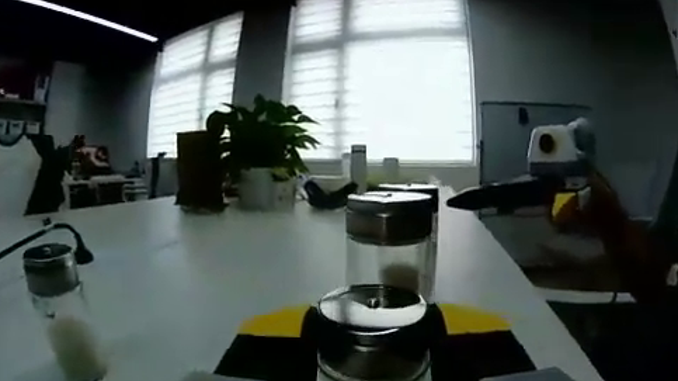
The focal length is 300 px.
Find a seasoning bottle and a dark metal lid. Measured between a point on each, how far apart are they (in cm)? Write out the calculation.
Seasoning bottle: pixel (386, 338), depth ≈ 9.0 cm
Dark metal lid: pixel (383, 218), depth ≈ 16.3 cm
Gap in the image plane ≈ 3.2 cm
Depth gap = 16.3 - 9.0 = 7.3 cm
Distance = √(gap in the image plane² + depth gap²) = √(3.2² + 7.3²) = 8.0 cm
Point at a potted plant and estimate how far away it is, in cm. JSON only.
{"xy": [264, 137], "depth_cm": 85.3}
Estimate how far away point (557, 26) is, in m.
2.005
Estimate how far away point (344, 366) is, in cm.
9.2
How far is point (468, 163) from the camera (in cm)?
230.9
